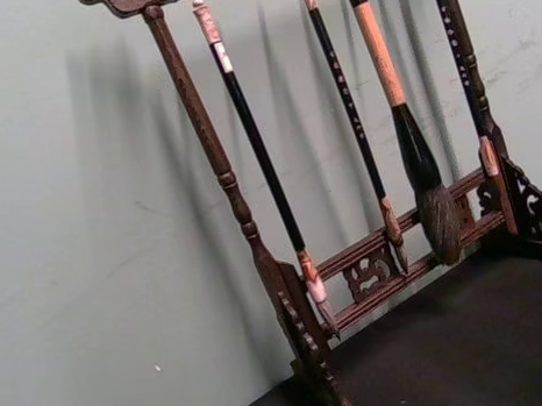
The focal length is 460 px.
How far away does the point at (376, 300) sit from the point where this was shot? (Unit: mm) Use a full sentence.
The point at (376, 300) lies at roughly 419 millimeters from the camera.
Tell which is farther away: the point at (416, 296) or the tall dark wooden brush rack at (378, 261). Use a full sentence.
Between the point at (416, 296) and the tall dark wooden brush rack at (378, 261), the greater distance from the camera belongs to the point at (416, 296).
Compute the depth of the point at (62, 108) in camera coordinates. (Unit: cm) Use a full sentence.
The distance from the camera to the point at (62, 108) is 43.4 centimeters.
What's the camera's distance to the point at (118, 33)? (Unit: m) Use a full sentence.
The range from the camera to the point at (118, 33) is 0.440 meters.
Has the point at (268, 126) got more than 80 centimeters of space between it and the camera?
No
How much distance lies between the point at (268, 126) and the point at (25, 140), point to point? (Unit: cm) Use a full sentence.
A straight line from the point at (268, 126) to the point at (25, 140) would be 23.2 centimeters long.
